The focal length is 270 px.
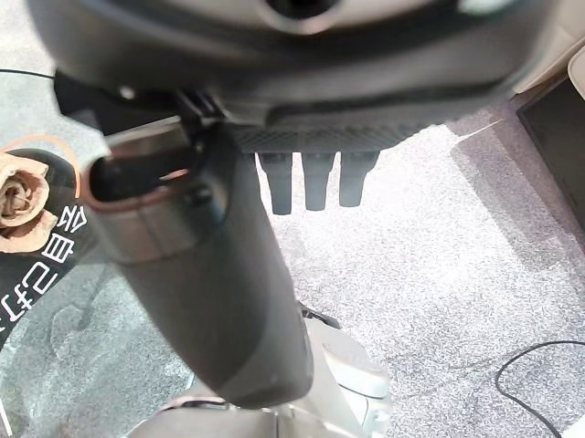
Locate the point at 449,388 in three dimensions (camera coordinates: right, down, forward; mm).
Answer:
(287, 297, 505)

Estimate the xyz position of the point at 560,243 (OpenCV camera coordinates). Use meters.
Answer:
(0.545, 0.033, 0.556)

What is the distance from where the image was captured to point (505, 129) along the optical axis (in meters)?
0.610

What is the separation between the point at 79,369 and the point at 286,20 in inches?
27.01

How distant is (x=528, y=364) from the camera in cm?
51.1

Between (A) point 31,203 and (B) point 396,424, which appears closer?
(A) point 31,203

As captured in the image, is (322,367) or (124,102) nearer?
(124,102)

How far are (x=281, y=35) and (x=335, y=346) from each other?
0.227m

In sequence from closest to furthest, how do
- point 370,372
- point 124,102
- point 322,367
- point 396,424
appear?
point 124,102
point 322,367
point 370,372
point 396,424

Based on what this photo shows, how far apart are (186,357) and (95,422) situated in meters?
0.631

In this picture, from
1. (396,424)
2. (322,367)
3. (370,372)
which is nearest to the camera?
(322,367)

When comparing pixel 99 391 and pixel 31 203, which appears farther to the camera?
pixel 99 391

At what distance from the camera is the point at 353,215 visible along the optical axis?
56.7cm

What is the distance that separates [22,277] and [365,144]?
31.6cm

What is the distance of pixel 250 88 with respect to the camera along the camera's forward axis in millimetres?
48

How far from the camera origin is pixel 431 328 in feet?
1.727

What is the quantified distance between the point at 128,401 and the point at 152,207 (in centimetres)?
62.0

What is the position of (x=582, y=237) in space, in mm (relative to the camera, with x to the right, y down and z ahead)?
(596, 23, 559)

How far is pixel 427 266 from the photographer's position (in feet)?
1.797

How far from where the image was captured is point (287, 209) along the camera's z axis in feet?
0.472

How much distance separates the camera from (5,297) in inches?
9.20

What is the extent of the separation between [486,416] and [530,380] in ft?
0.354

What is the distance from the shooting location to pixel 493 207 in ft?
1.871
